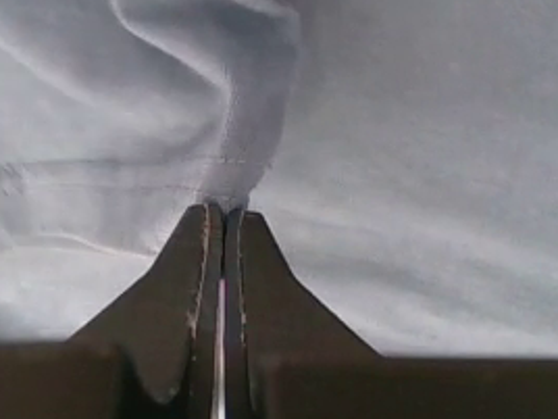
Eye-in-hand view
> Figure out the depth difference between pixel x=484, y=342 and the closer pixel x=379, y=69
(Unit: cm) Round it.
4
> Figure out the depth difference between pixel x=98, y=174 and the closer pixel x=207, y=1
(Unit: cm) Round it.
4
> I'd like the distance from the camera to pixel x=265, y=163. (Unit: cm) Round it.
19
